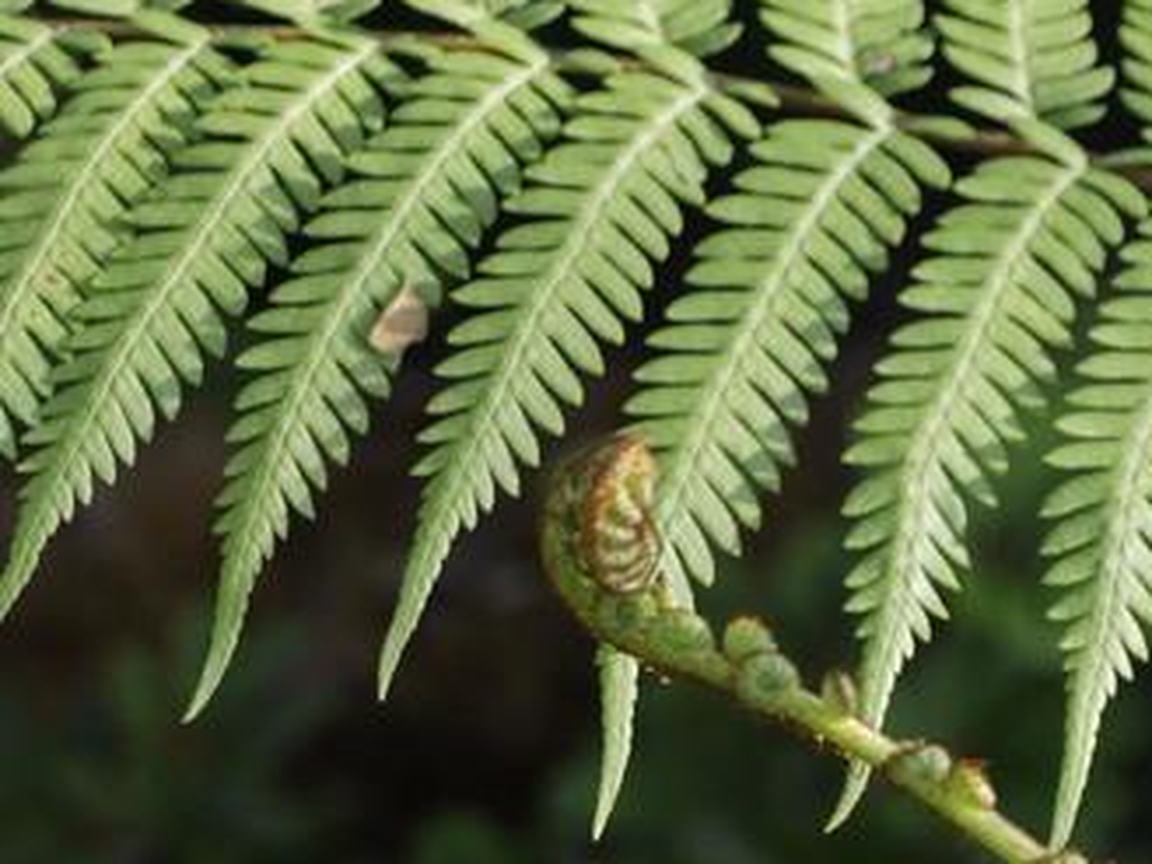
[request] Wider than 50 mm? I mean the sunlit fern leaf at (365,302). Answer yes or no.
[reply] no
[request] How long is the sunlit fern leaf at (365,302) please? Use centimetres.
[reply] 11.1
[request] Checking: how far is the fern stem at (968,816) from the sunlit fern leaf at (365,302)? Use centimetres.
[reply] 16.2
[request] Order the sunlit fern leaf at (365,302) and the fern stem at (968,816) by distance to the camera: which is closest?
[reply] fern stem
